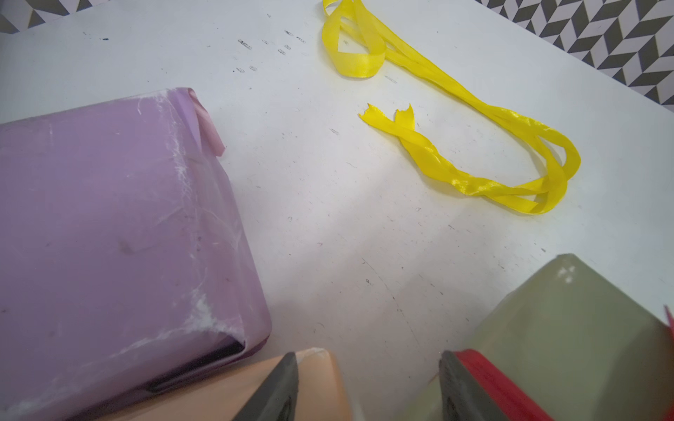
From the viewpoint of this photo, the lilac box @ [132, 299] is 0.091 m away.
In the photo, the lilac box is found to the left of the gripper.
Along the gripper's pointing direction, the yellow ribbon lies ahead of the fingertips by 0.290 m.
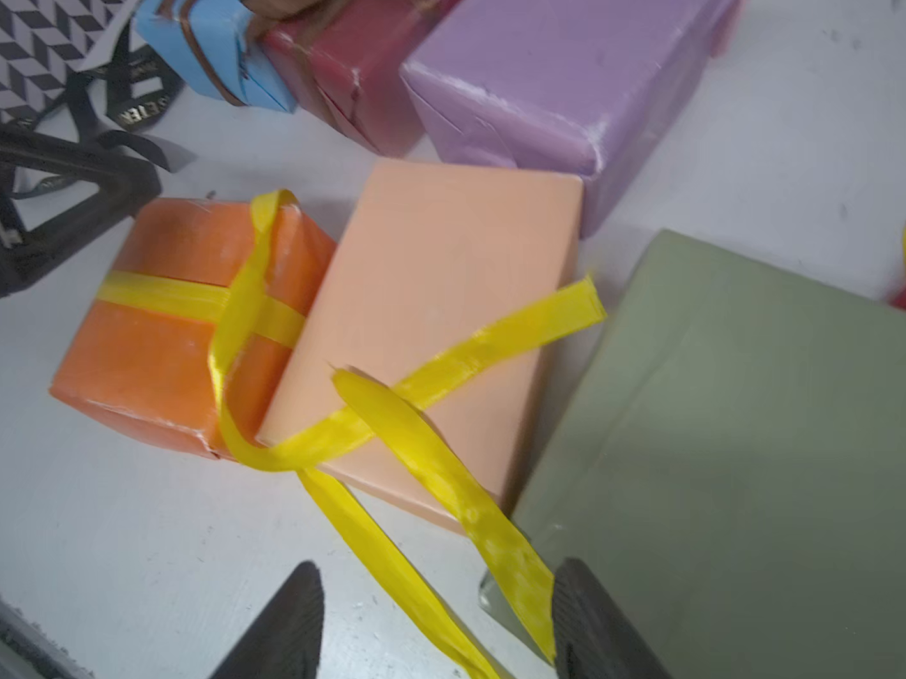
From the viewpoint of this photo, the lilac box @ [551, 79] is 0.215 m away.
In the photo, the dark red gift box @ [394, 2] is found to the left of the gripper.
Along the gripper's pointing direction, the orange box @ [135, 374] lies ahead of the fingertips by 0.134 m.
